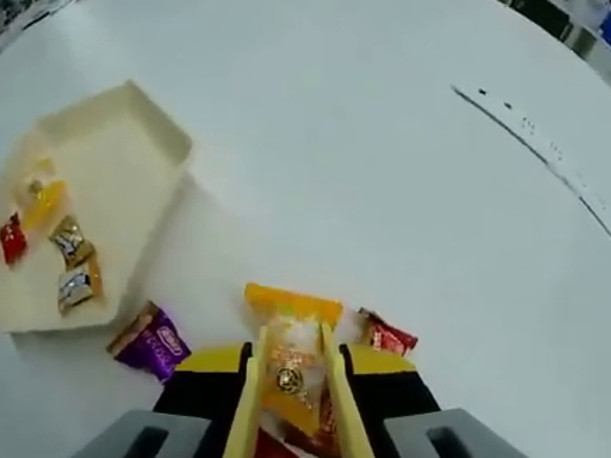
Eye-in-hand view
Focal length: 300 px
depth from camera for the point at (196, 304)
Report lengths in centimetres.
15.9 centimetres
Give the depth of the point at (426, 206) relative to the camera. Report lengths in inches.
7.6 inches
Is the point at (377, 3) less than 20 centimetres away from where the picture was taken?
no
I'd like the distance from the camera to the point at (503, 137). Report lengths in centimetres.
22.9 centimetres
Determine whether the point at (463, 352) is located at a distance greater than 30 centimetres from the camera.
no
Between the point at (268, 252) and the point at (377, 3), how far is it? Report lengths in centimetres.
42.6 centimetres
